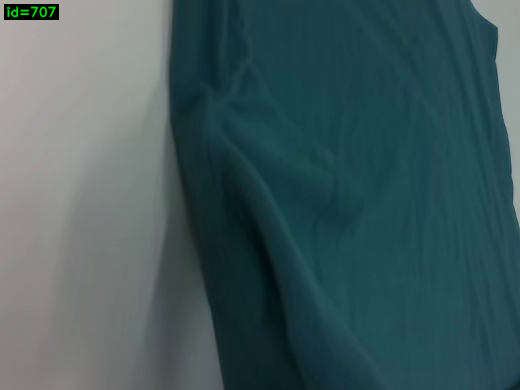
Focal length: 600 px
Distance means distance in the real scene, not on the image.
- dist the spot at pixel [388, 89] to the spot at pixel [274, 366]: 27cm
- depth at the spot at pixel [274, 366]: 22cm
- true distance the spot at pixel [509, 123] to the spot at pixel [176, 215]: 62cm
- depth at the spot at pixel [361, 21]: 42cm
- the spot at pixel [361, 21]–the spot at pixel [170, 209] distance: 26cm
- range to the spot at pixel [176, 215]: 23cm
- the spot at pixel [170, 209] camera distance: 22cm
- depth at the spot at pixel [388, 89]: 43cm
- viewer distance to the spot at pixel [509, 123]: 74cm
